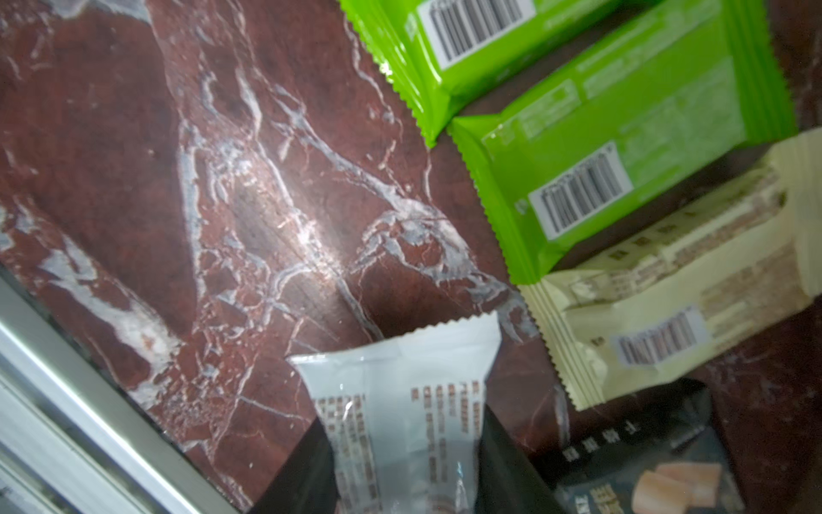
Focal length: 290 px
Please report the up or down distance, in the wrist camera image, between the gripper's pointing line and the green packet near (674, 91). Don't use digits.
Up by nine centimetres
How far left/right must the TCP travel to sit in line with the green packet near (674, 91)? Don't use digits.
Right by seven centimetres
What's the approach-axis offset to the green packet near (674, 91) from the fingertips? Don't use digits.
Two centimetres
